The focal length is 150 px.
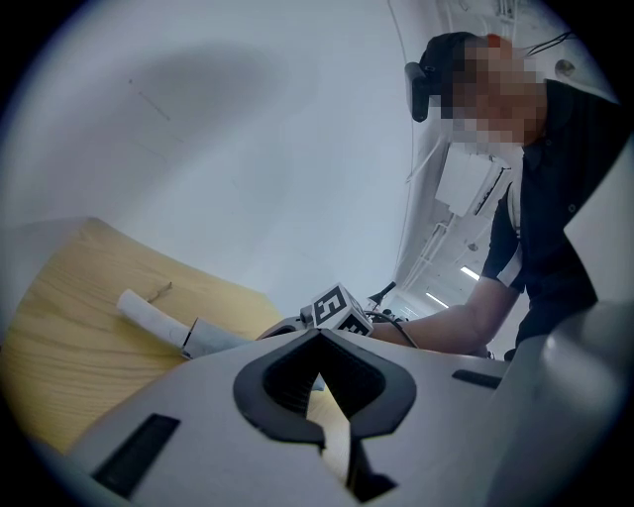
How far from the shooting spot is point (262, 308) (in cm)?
47.8

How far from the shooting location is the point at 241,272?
0.479m

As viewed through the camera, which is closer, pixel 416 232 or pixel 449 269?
pixel 416 232

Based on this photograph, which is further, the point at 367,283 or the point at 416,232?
the point at 416,232

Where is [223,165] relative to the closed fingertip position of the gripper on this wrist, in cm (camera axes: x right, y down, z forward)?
(-22.9, -25.7, 17.4)

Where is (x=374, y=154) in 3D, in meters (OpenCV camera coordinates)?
(0.279, -0.492, 0.642)

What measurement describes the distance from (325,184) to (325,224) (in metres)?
0.180

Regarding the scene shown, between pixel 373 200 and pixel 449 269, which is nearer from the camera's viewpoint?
pixel 373 200

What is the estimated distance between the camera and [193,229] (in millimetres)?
306

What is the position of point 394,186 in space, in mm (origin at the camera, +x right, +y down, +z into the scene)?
(556, -491, 976)

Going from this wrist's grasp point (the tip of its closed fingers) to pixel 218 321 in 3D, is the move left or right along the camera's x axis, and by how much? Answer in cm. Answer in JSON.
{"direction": "left", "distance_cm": 21.8}

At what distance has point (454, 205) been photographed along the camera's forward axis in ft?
5.099

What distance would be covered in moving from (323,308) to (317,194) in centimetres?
44.6

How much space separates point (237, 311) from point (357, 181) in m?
0.704

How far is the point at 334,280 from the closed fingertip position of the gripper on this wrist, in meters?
0.957

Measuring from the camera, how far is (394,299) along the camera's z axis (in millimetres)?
5641

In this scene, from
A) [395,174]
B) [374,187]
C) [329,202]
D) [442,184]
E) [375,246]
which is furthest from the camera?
[442,184]

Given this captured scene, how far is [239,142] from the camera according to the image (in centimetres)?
27.6

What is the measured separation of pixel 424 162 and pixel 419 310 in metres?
5.797

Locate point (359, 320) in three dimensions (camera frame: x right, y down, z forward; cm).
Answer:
(5.2, 8.7, 18.2)

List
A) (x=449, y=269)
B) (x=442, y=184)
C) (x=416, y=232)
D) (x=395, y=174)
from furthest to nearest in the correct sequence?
(x=449, y=269) > (x=416, y=232) > (x=442, y=184) > (x=395, y=174)

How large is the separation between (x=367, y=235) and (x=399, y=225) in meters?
0.791

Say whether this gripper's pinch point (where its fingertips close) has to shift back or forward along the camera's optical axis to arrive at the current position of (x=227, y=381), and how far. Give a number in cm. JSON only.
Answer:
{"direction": "back", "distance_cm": 5.6}

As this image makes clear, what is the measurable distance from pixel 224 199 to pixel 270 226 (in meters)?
0.172

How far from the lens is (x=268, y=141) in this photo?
0.321 metres

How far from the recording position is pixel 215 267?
401 mm

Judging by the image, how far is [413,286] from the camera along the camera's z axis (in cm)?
572.0
